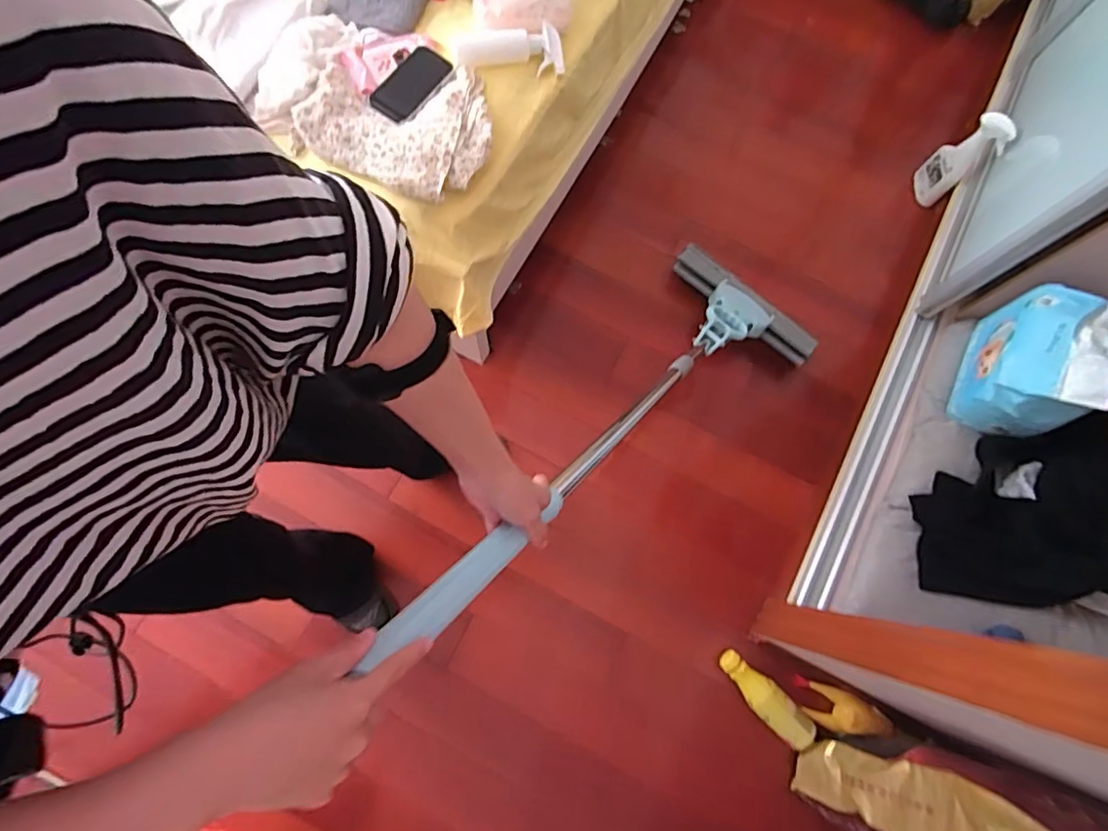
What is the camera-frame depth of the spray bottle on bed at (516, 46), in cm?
100.2
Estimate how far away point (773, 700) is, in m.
1.14
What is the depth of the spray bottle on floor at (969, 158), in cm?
139.4
